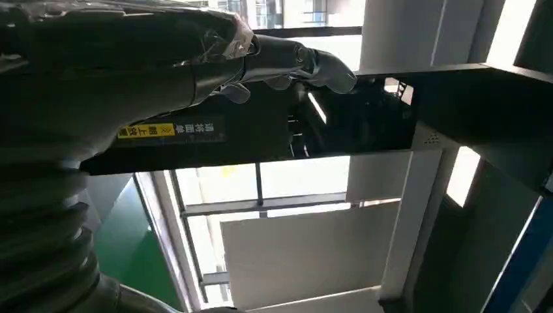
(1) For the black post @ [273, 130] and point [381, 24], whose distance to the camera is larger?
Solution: Point [381, 24]
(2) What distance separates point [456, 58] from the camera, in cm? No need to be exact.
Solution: 229 cm
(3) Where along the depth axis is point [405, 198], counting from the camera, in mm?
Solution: 2884 mm
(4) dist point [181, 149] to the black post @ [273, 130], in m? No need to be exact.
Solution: 0.16 m
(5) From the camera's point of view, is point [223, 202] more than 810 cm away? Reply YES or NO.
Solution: NO
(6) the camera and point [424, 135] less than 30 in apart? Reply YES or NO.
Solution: YES
